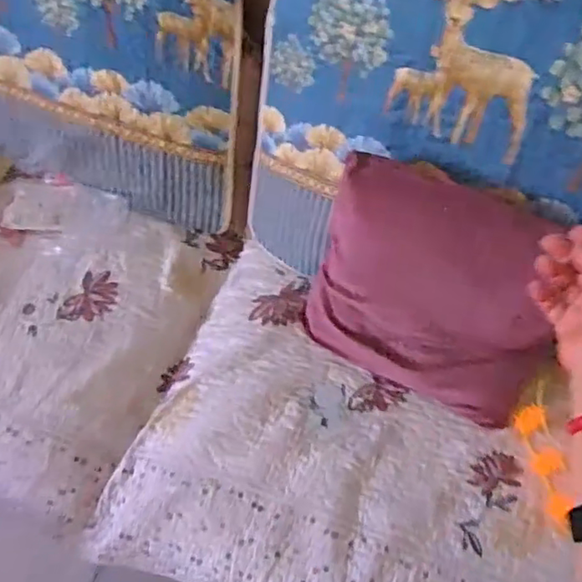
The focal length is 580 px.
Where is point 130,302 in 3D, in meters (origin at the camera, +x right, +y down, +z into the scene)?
(-0.282, 0.020, 1.046)

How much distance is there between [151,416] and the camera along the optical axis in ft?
3.224

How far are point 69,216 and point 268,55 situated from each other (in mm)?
477

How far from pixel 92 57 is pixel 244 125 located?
262 millimetres

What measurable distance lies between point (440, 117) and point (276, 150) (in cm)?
29.0

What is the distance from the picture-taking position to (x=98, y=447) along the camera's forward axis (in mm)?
971

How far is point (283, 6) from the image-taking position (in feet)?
2.786

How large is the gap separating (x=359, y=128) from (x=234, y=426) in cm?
51.0

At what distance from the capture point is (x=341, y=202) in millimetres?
872

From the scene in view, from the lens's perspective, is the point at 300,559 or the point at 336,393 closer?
the point at 300,559

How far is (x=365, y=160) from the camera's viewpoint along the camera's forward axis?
2.665 feet

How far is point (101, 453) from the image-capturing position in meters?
0.973

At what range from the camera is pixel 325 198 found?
953 millimetres

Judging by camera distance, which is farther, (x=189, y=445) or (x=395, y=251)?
(x=189, y=445)

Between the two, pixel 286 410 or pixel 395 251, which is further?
pixel 286 410

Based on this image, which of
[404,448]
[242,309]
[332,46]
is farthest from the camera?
[242,309]

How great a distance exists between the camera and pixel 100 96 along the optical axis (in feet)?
3.249

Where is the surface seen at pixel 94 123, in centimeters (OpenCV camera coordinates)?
(-33.3, -28.7, 101.6)

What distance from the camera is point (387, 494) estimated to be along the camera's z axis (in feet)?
2.894

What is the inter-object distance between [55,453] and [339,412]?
1.516ft

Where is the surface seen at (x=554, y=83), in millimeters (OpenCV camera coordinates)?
(339, -266, 718)

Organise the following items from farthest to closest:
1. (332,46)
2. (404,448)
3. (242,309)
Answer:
(242,309) > (404,448) > (332,46)

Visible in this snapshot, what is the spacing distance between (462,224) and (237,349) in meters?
0.444
